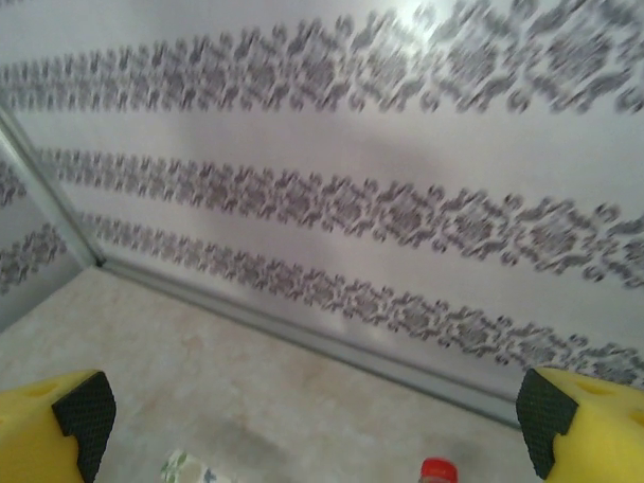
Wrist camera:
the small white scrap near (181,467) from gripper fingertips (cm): 36.4
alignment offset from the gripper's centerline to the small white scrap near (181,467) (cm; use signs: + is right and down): [-12.3, 29.0]
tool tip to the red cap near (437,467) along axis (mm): 159
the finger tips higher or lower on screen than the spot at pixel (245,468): higher
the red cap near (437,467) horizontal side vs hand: right
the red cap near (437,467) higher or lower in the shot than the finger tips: lower
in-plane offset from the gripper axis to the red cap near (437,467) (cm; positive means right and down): [10.4, 25.8]
